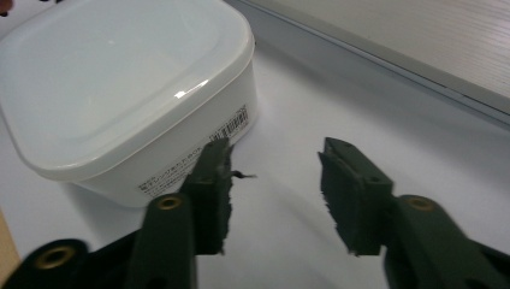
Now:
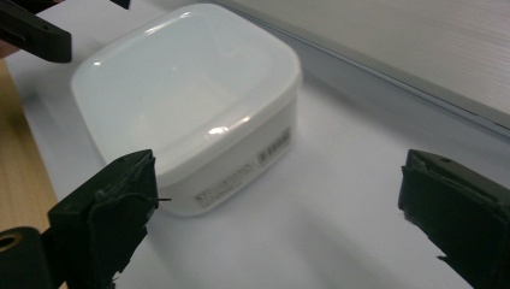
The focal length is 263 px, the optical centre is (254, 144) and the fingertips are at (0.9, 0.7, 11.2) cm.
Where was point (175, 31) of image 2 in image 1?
out of view
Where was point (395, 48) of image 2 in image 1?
[364, 17]
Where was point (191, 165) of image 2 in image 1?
[129, 148]
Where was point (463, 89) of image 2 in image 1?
[433, 60]
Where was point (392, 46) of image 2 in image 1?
[362, 15]
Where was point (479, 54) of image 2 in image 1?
[450, 22]
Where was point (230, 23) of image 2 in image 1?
out of view
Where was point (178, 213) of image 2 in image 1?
[126, 205]
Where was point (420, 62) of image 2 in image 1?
[390, 31]
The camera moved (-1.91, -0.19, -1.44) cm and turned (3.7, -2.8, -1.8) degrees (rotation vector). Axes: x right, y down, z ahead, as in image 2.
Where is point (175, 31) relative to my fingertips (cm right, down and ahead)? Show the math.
Match in image 1: out of view, so can't triangulate
Estimated depth ≈ 16.9 cm
Right of the camera = (x - centre x) · depth / focal length = (175 - 254) · 16.9 / 263 = -5.1 cm
Down from the camera = (y - centre y) · depth / focal length = (31 - 144) · 16.9 / 263 = -7.3 cm
From the fingertips = (right, down, depth) - fingertips = (-5.1, -7.3, 16.9) - (0.9, 0.7, 11.2) = (-6.0, -8.0, 5.7) cm
Between the fingers? no
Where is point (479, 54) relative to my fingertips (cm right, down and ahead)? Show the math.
Match in image 1: (450, 22)
Lens distortion: small
Without the rotation = (450, 22) rotated by (-3.7, 2.8, 1.8) degrees = (469, 44)
Shift in x = 469 - 479 = -10 px
Pixels from centre = 469 - 254 = 215 px
Depth = (focal length · move right - pixels from centre · move ahead) / shift = (263 · (-1.91) - 215 · (-1.44)) / (-10) = (-502.33 - (-309.6)) / (-10) = -192.73 / (-10) = 19.3 cm
Right of the camera ≈ 16.7 cm
Down from the camera ≈ -6.6 cm
From the fingertips = (right, down, depth) - fingertips = (16.7, -6.6, 19.3) - (0.9, 0.7, 11.2) = (15.8, -7.3, 8.1) cm
Between the fingers? no
